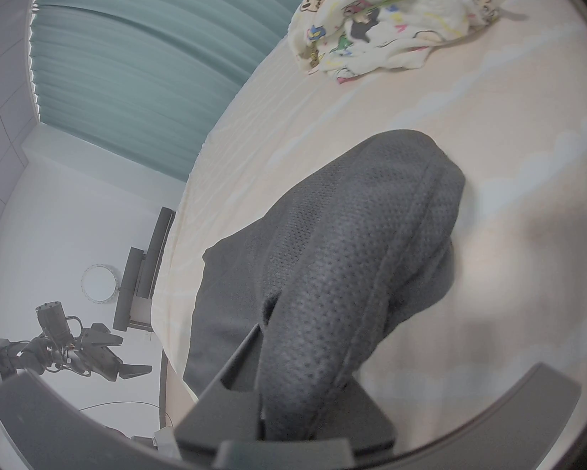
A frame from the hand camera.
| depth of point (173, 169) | 212 centimetres |
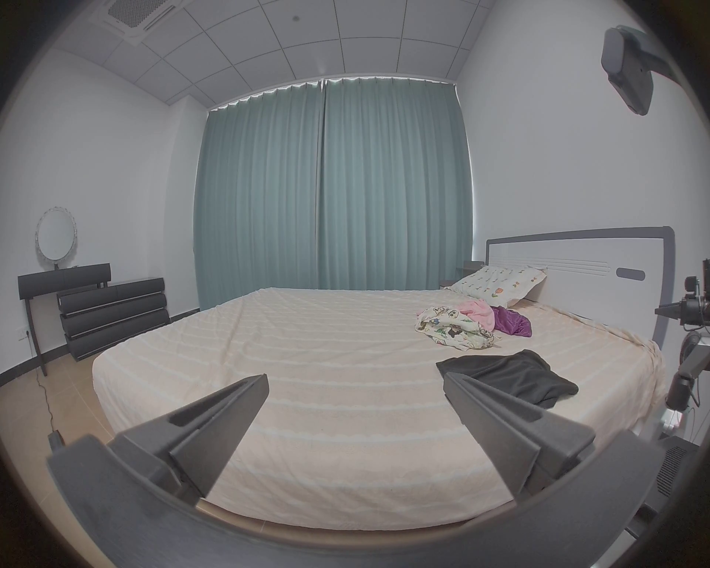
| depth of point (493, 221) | 142 centimetres |
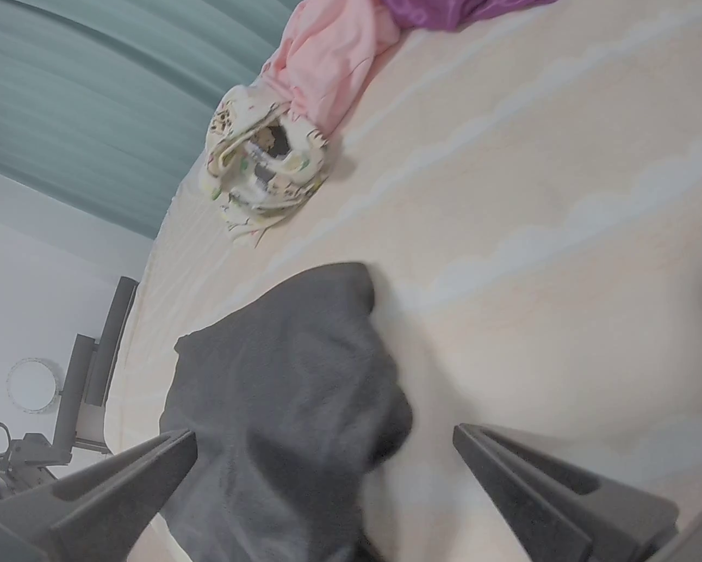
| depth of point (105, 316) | 206 centimetres |
